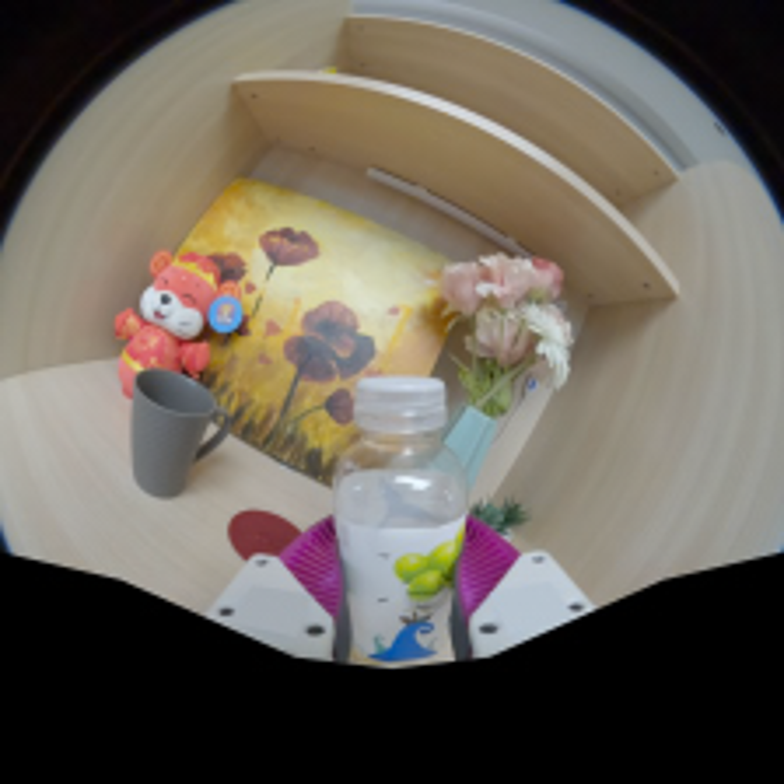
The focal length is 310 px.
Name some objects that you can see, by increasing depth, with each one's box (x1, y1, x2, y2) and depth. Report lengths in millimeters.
red coaster: [228, 511, 301, 560]; 253 mm
gray mug: [130, 368, 231, 497]; 256 mm
red plush bear toy: [116, 252, 238, 396]; 318 mm
pink flower bouquet: [441, 256, 574, 416]; 354 mm
light blue vase: [444, 406, 497, 486]; 384 mm
small green plant: [469, 500, 528, 532]; 419 mm
yellow flower painting: [178, 178, 448, 483]; 435 mm

